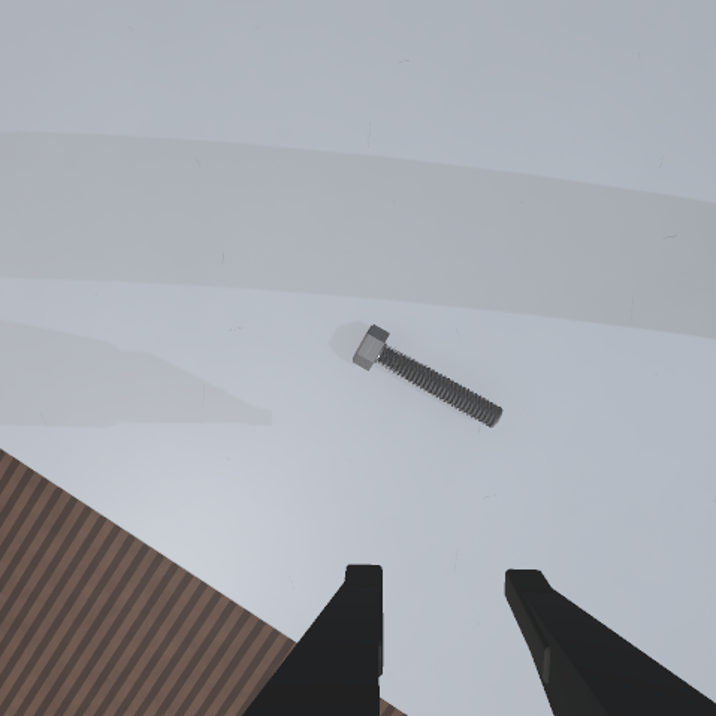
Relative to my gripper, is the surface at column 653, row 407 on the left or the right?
Right

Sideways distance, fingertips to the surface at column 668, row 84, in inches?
Right by 4.9 in

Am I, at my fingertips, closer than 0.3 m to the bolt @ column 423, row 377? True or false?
True

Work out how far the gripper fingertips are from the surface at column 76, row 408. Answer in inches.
8.4 in

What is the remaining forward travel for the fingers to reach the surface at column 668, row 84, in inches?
4.7 in

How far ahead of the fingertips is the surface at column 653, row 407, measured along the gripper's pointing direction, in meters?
0.113 m

